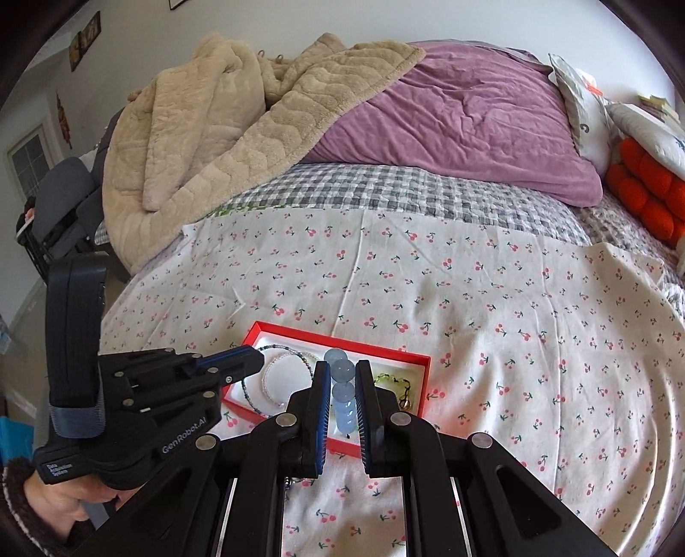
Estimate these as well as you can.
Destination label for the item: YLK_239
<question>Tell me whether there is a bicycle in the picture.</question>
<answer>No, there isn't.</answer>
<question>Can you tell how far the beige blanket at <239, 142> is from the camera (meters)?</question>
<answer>about 0.548 m</answer>
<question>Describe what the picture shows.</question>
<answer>A black gripper holds a strand of pale blue beads above a red-edged tray of jewelry on a bed, with another black gripper held by a hand on the left.</answer>
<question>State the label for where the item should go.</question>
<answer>The item should go to YLK_239.</answer>
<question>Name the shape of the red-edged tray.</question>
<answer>Rectangular.</answer>
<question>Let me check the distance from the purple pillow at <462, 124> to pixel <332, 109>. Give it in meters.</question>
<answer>about 0.301 m</answer>
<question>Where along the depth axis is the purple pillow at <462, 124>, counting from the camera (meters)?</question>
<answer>about 0.455 m</answer>
